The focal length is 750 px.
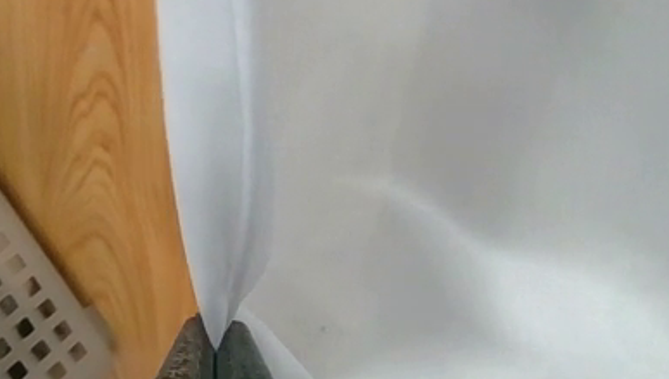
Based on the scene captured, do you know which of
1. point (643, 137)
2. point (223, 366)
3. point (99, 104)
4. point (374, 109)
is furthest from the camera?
point (99, 104)

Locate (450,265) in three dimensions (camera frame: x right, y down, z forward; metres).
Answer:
(0.028, 0.019, 0.189)

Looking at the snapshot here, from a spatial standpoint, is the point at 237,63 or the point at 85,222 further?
the point at 85,222

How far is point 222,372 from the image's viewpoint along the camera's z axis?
4.22 inches

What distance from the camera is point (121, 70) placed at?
0.720 ft

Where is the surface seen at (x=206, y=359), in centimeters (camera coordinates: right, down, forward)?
(-2.0, 2.6, 11.3)

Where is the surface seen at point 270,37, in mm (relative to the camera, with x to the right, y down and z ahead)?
(-16, -36, 180)

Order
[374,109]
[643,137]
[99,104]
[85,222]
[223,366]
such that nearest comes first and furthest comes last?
[223,366], [643,137], [374,109], [99,104], [85,222]

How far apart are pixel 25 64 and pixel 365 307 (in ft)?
0.46

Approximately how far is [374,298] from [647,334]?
67mm

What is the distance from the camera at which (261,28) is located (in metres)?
0.18

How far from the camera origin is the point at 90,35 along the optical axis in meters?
0.22

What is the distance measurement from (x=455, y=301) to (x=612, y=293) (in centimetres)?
3.8

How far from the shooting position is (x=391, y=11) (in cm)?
16.6

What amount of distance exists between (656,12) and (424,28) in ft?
0.14

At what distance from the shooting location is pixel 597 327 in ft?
0.57

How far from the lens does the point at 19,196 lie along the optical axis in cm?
28.5

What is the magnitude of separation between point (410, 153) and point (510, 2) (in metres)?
0.04

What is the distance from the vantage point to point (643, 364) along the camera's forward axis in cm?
17.3

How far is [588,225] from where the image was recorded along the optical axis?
16.5 centimetres

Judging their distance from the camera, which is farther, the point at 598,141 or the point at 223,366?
the point at 598,141

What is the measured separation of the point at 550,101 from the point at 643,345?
0.192ft
